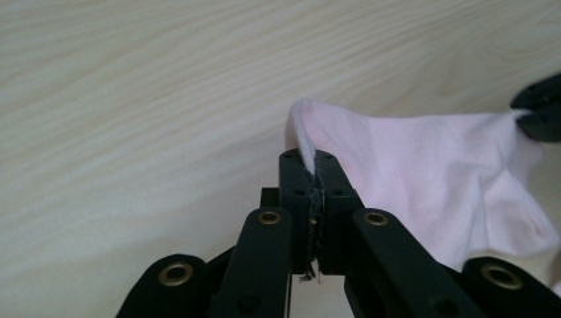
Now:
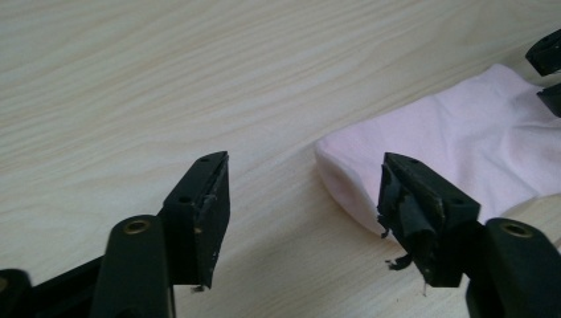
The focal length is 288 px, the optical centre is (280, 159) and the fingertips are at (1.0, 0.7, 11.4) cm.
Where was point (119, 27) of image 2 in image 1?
[68, 69]
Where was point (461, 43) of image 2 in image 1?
[437, 92]
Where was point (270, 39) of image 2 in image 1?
[244, 86]
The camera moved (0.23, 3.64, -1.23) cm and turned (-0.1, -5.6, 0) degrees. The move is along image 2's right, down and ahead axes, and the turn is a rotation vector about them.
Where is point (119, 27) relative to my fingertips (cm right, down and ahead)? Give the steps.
In image 1: (68, 69)
Lens distortion: small
Corrected for the turn = (68, 69) rotated by (0.1, 5.6, 0) degrees = (109, 74)
Parallax in y = 74 − 27 = 47 px
Pixels from centre = 74 − 159 = -85 px
Depth = (focal length × move down − pixels from centre × move ahead) ÷ parallax = (288 × 3.64 − (-85) × (-1.23)) ÷ 47 = (1048.32 − 104.55) ÷ 47 = 943.77 ÷ 47 = 20.1 cm
Right of the camera ≈ -11.4 cm
Down from the camera ≈ -9.3 cm
From the fingertips = (right, down, depth) − fingertips = (-11.4, -9.3, 20.1) − (1.0, 0.7, 11.4) = (-12.4, -10.0, 8.7) cm
Is that point where the fingertips would close? no
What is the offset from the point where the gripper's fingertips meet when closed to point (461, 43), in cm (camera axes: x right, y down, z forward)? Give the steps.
In image 1: (437, 92)
Lens distortion: small
Corrected for the turn = (437, 92) rotated by (0.1, 5.6, 0) degrees = (476, 87)
Parallax in y = 87 − 43 = 44 px
Pixels from centre = 87 − 159 = -72 px
Depth = (focal length × move down − pixels from centre × move ahead) ÷ parallax = (288 × 3.64 − (-72) × (-1.23)) ÷ 44 = (1048.32 − 88.56) ÷ 44 = 959.76 ÷ 44 = 21.8 cm
Right of the camera ≈ 13.8 cm
Down from the camera ≈ -8.9 cm
From the fingertips = (right, down, depth) − fingertips = (13.8, -8.9, 21.8) − (1.0, 0.7, 11.4) = (12.8, -9.6, 10.4) cm
Is that point where the fingertips would close? no
